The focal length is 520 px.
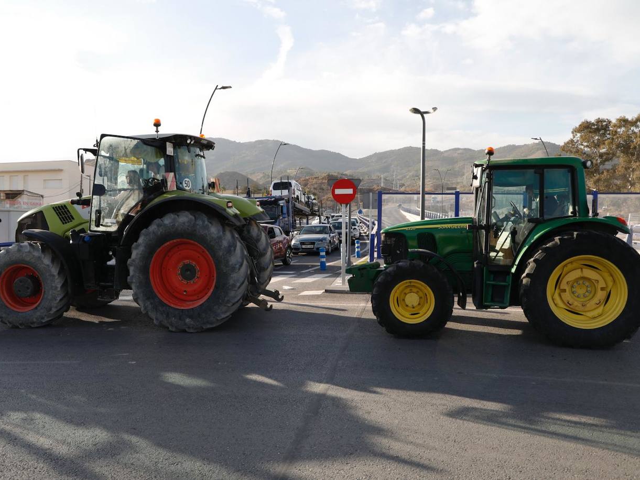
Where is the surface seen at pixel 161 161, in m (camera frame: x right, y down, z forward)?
(-2.35, -1.16, 7.69)

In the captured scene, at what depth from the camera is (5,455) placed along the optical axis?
3.59 m

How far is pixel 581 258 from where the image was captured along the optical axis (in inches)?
254

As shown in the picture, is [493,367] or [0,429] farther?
[493,367]

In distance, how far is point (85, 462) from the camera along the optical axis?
3.48 metres

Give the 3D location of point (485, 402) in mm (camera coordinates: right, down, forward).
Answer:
(1446, 1422, 4628)

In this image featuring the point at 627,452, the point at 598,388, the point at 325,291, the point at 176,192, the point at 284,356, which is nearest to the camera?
the point at 627,452

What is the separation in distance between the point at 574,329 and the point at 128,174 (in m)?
6.36

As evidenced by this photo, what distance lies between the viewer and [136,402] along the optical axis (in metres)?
4.58

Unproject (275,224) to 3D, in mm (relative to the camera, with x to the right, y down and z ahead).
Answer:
(-2414, -873, 28553)

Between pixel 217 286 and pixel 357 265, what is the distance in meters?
2.06

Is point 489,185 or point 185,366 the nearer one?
point 185,366

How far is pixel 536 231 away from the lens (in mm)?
6747

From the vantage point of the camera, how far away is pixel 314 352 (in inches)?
245

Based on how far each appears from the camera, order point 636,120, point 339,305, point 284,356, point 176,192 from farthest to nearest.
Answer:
point 636,120 > point 339,305 > point 176,192 > point 284,356

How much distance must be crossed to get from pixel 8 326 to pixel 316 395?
5201 mm

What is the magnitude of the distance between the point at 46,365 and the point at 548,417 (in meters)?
5.06

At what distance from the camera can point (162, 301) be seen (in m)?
7.18

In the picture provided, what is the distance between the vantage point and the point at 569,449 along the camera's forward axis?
3728 mm

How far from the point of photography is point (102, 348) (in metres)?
6.39

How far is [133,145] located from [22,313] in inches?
113

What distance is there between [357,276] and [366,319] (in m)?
0.92

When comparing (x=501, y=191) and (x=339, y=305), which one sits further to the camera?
(x=339, y=305)
